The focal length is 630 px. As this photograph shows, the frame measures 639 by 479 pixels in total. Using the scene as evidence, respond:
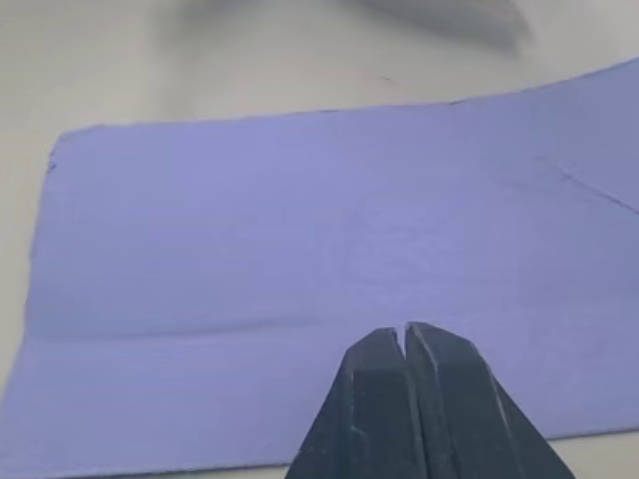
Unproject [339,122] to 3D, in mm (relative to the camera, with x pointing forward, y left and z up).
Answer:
(143, -5, 26)

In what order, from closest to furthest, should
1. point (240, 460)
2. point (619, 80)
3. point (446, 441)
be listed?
point (446, 441), point (240, 460), point (619, 80)

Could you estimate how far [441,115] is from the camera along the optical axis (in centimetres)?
14.0

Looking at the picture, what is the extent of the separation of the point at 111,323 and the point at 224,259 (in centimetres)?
2.4

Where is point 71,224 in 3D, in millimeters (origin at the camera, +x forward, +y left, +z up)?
(131, 51, 3)

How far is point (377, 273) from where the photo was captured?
0.383 feet

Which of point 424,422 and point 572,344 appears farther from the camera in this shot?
point 572,344

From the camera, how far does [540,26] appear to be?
0.505 feet

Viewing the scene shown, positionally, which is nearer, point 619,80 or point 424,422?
point 424,422

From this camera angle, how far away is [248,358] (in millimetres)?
108

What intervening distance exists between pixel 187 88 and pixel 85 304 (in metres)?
0.063

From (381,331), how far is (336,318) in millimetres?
24

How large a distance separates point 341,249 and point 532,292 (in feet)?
0.119

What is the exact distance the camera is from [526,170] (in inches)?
5.01

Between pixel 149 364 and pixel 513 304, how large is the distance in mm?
65

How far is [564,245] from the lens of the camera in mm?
115

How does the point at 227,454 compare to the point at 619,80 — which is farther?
the point at 619,80

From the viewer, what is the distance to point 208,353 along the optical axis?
0.110 m

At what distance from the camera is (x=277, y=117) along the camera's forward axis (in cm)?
14.6

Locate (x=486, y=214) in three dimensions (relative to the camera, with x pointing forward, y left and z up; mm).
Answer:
(122, -33, 5)

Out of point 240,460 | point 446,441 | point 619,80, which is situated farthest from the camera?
point 619,80

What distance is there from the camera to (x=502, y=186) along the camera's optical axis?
125mm
